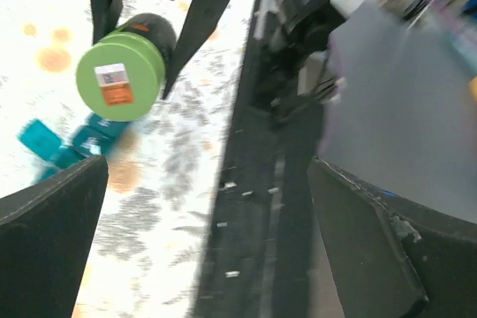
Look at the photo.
Width-wise, the green cap at (121,73) comes in at 5.5cm.
Measured from the camera, the green cap at (121,73) is 20.1cm away.
